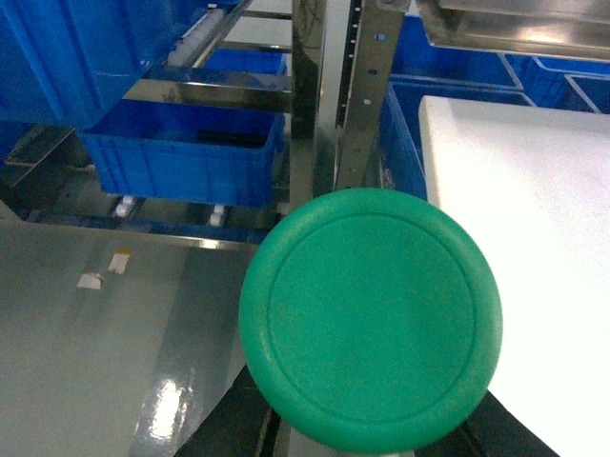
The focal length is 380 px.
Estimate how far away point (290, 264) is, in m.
0.07
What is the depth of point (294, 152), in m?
0.61
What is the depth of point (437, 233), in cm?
6.5
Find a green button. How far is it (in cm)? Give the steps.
Pixel: (370, 318)
Opposite edges: (239, 320), (501, 320)
Size in the image = 501 - 239 = 262 px
Actual size ≈ 4.5 cm
Distance = focal length * actual size / size in the image = 380 * 4.5 / 262 = 6.5 cm
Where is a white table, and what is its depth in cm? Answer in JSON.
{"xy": [534, 258], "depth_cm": 33.1}
